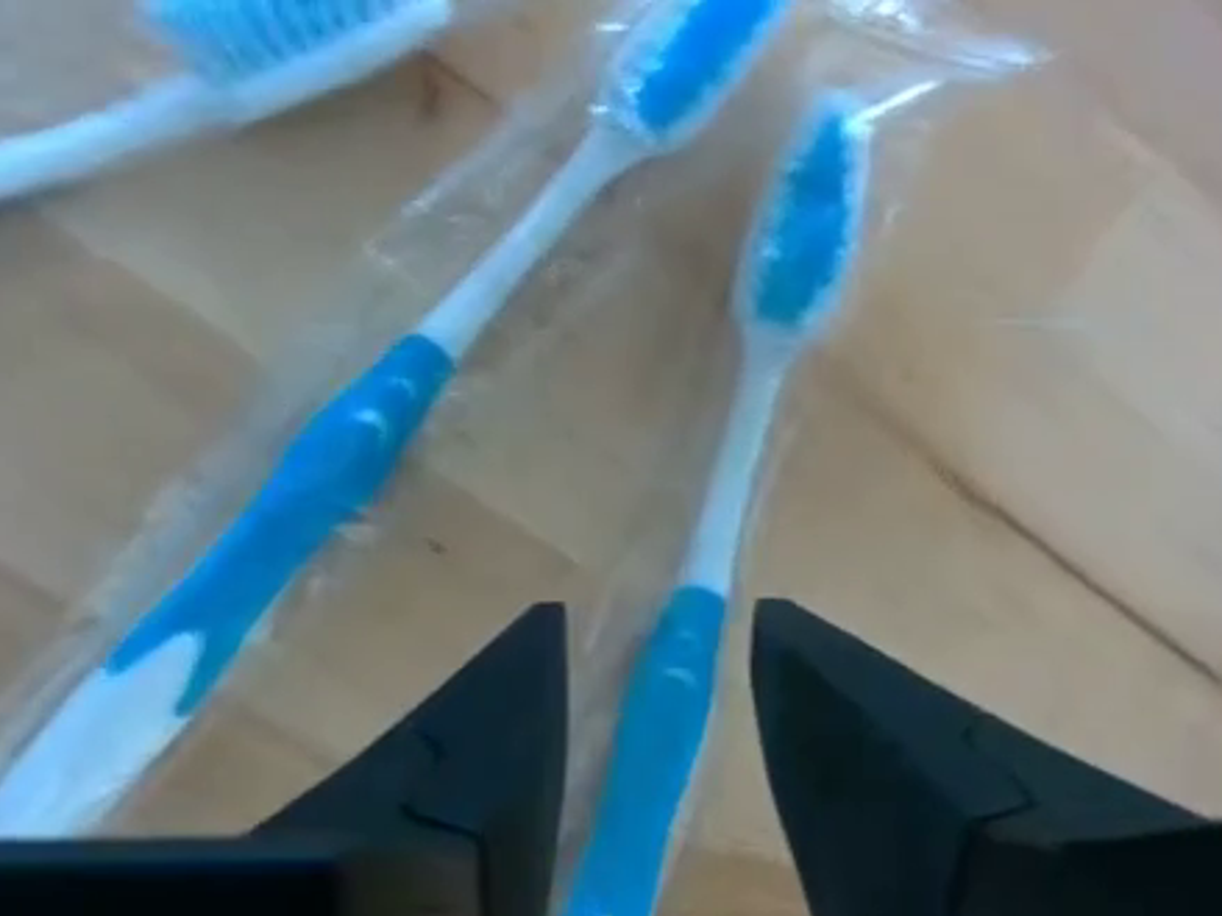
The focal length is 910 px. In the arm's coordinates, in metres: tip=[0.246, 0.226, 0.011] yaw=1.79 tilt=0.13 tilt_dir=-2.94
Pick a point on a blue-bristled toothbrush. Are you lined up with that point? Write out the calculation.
Blue-bristled toothbrush: pixel (271, 51)
Where the gripper would land: (657, 552)
Offset right in the image ≈ -0.053 m
Offset up in the image ≈ 0.071 m
Image right, in the arm's axes = (cos(yaw), sin(yaw)) = (cos(1.79), sin(1.79)) = (-0.217, 0.976)
Image up, in the arm's axes = (-sin(yaw), cos(yaw)) = (-0.976, -0.217)
Move = offset right * image right + offset up * image up = -0.053 * (-0.217, 0.976) + 0.071 * (-0.976, -0.217) = (-0.058, -0.067) m
New position = tip + move = (0.246, 0.226) + (-0.058, -0.067) = (0.188, 0.159) m
Length of the move = sqrt((-0.058)^2 + (-0.067)^2) = 0.089 m
Lined up (within 0.02 m)? 0.089 >= 0.02, so no
